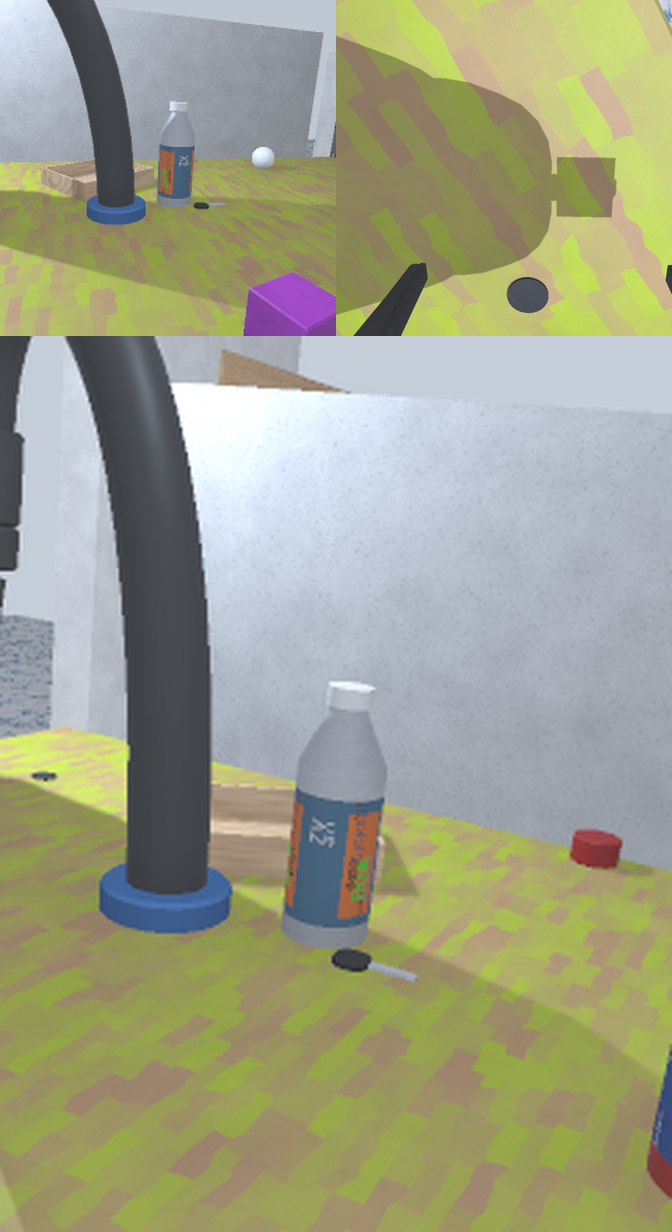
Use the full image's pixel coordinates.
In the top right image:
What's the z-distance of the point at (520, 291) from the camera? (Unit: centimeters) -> 21.5 centimeters
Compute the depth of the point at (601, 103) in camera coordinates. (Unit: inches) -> 6.9 inches
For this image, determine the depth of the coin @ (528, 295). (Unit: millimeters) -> 215 millimeters
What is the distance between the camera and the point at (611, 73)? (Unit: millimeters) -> 170 millimeters
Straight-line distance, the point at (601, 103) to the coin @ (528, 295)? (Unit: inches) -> 4.5 inches
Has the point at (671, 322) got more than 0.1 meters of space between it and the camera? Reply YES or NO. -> YES
